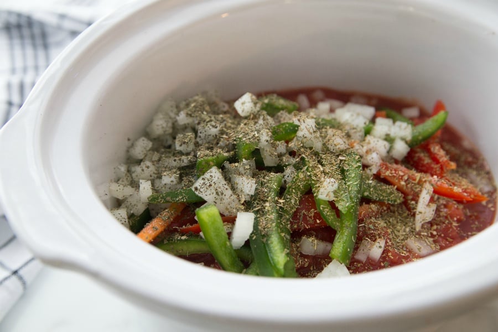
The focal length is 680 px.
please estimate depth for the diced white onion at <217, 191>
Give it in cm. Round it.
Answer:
32 cm
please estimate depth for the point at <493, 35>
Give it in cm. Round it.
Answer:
37 cm
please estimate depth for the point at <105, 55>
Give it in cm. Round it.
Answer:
34 cm
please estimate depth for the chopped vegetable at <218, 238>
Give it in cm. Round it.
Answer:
30 cm
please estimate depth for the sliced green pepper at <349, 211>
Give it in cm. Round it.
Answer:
31 cm
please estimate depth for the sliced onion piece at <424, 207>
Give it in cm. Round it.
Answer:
34 cm
